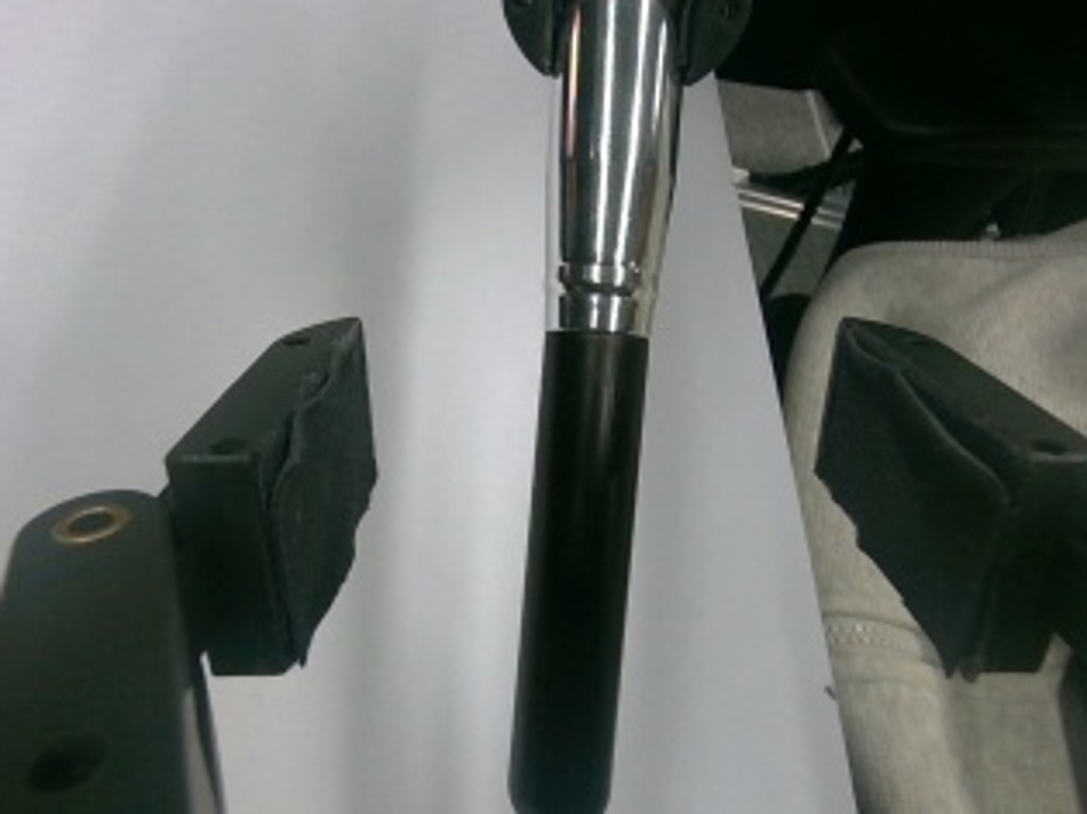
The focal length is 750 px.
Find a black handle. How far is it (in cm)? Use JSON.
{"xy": [591, 388], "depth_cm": 9.5}
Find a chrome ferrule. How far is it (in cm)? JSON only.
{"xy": [612, 167], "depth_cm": 9.8}
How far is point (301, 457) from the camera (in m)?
0.080
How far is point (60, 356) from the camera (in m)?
0.199
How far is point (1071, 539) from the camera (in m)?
0.073
